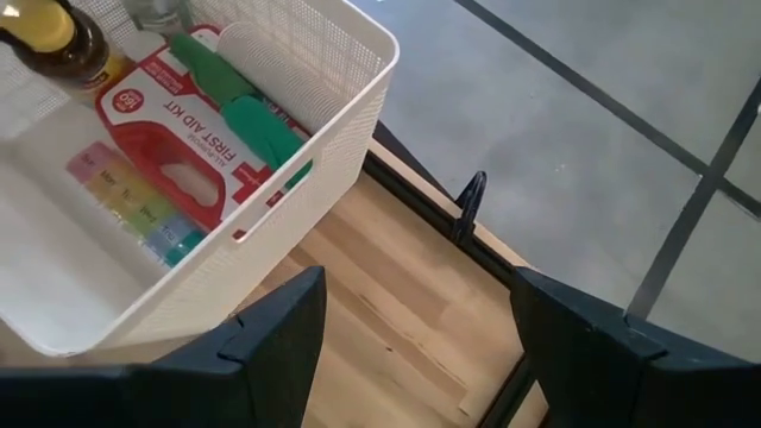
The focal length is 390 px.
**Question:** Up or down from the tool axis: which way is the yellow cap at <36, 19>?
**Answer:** Up.

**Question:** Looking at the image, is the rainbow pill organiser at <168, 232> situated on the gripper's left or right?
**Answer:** Left.

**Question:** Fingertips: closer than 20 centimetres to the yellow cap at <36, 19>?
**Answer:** No.

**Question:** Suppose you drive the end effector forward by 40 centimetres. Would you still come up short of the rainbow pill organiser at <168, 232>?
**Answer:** No.

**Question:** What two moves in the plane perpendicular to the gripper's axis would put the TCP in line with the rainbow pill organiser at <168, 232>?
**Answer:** Left by 25.5 centimetres, down by 11.4 centimetres.

